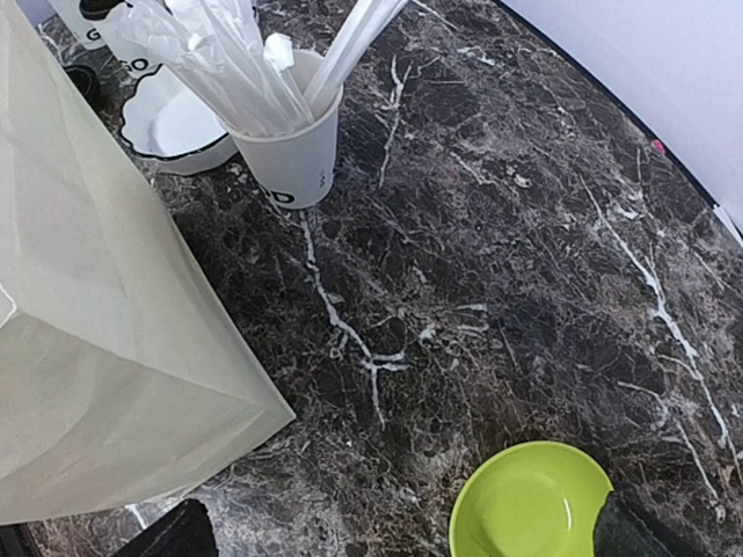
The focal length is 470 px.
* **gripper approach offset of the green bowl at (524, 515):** 137 mm.
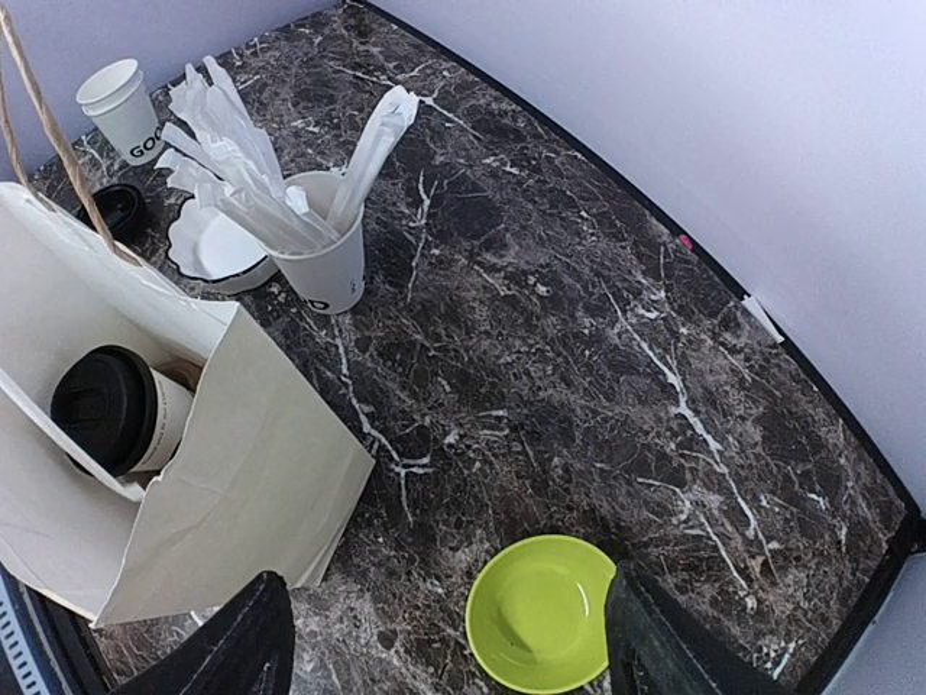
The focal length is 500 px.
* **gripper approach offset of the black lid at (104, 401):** 156 mm.
